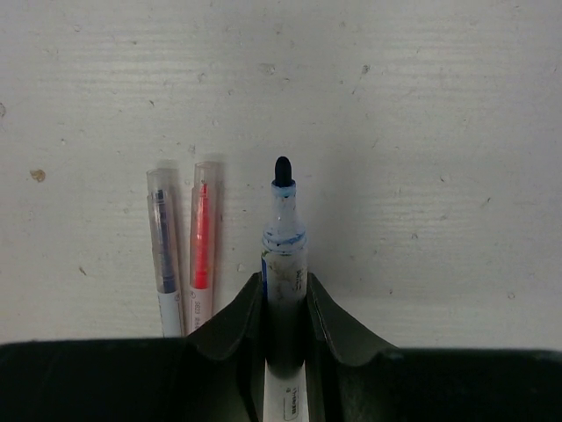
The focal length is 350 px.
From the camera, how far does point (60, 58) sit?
12.5 cm

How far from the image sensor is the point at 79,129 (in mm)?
135

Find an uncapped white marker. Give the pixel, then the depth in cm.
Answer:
[283, 255], 10.4 cm

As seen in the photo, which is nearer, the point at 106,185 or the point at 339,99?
the point at 339,99

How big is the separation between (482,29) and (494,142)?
3.8cm

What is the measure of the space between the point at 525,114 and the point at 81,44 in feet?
0.522

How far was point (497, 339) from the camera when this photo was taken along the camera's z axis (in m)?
0.153

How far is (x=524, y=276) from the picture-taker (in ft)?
0.462

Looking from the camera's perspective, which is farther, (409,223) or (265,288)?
(409,223)

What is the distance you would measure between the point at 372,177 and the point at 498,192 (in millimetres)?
48

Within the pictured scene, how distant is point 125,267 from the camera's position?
0.516 feet

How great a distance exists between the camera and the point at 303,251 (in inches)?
4.23

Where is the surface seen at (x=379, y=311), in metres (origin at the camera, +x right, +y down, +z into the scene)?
(0.041, 0.042, 0.153)

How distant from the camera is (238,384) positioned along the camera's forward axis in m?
0.073

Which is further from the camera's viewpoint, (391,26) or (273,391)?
(273,391)

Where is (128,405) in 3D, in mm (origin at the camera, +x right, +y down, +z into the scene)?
(-15, 18, 32)

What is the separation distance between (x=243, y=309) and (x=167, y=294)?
61 millimetres

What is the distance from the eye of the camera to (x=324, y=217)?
0.456ft
